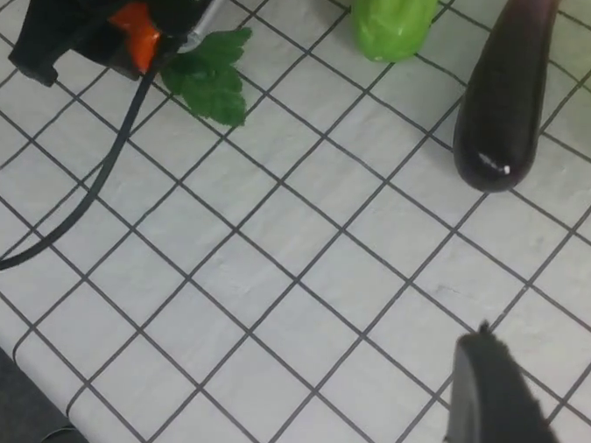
Prompt: Give me the depth of the point at x=186, y=282.
Response: 45.4 cm

Prompt: Give me the depth of the point at x=351, y=235.
Response: 45.7 cm

Prompt: Give me the depth of the point at x=512, y=104.
Response: 44.0 cm

